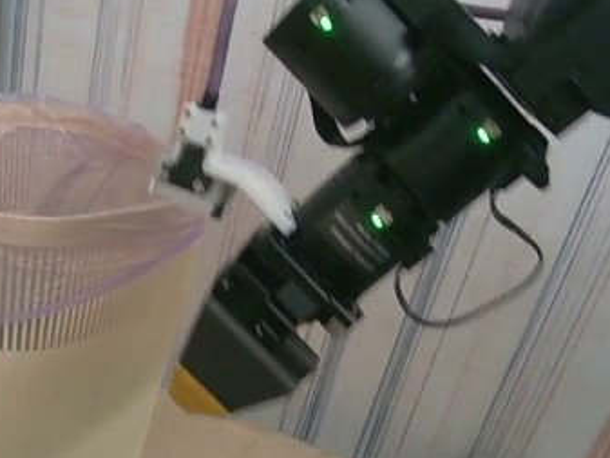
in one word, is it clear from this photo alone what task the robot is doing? no
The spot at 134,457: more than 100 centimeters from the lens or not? No.
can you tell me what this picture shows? a black robot arm with green lights and a yellow-tipped gripper is next to a cream slatted bin with a see-through liner, in front of a striped wall or curtain.
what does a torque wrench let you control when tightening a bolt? how tight it gets
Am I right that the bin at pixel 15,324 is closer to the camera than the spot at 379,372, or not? Yes.
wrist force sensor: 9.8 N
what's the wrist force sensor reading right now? the wrist force sensor reads 9.8 N.
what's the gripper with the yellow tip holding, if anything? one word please nothing
